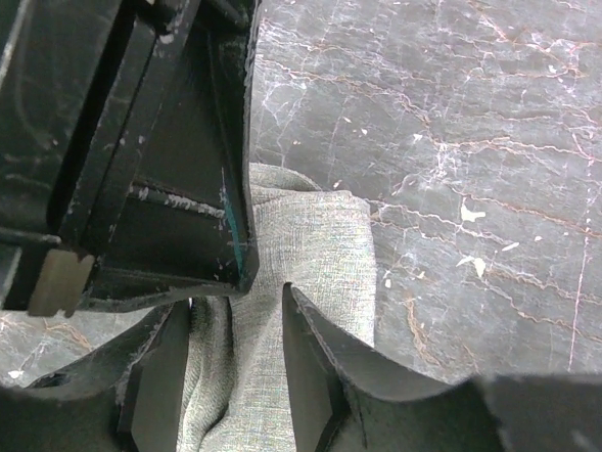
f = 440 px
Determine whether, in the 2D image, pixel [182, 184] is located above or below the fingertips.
above

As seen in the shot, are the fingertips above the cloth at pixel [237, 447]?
yes

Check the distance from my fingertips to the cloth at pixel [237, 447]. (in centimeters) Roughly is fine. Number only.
7

